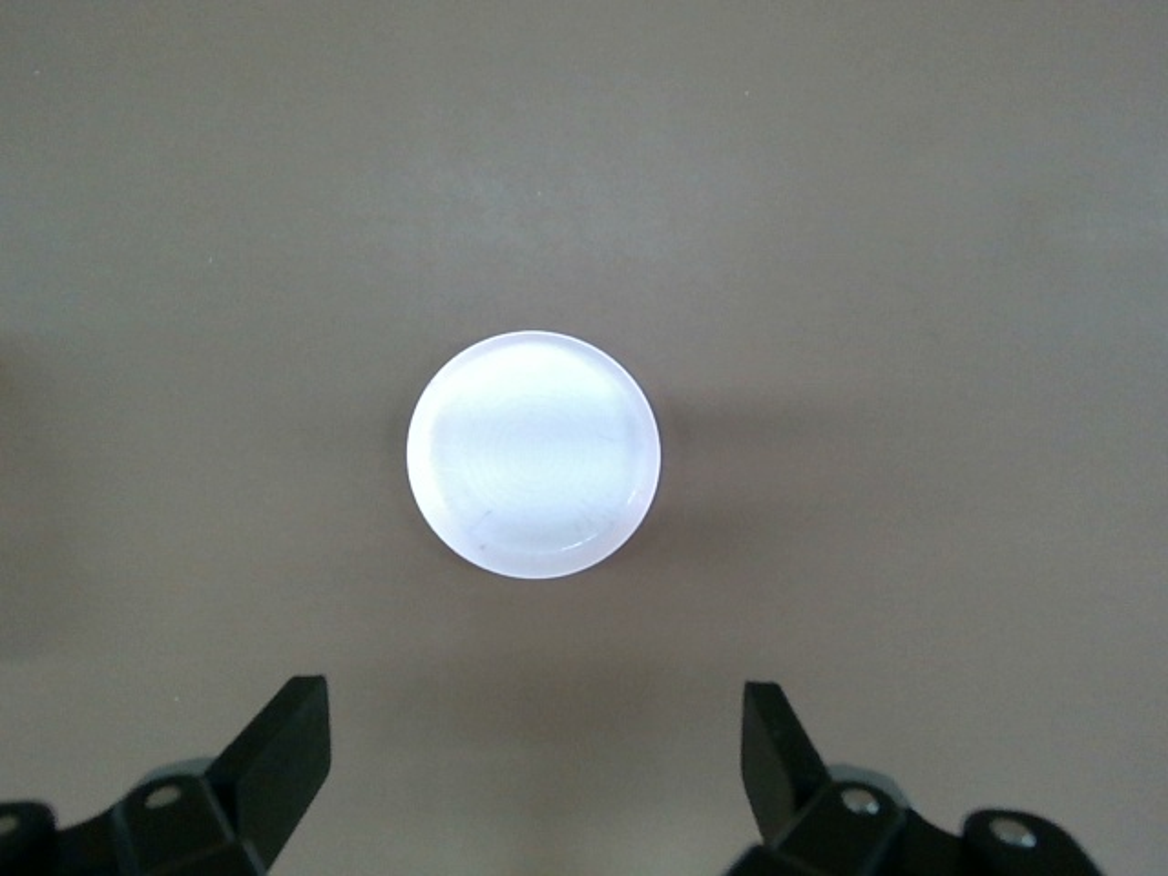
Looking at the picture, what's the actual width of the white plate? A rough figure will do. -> Approximately 184mm
